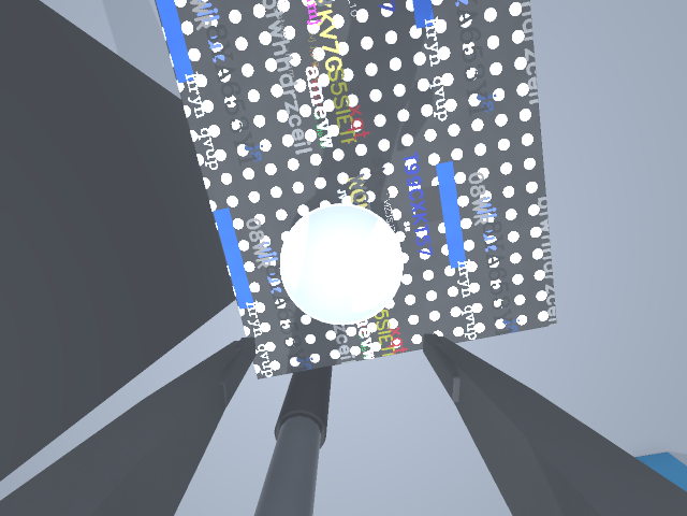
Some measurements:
From where the picture was taken, point [239, 87] is about 40 cm away.
From the bowl at pixel [341, 263] to point [505, 258] it is 26 cm.
The camera is separated from the bowl at pixel [341, 263] by 43 cm.
In the real scene, point [302, 141] and point [219, 122] are separated by 13 cm, point to point.
As far as I can tell, point [302, 141] is 41 cm from the camera.
Depth-wise, of point [82, 393] and point [508, 63], the nearer is point [508, 63].
Measured point to point, point [581, 292] and point [239, 87] are 154 cm apart.
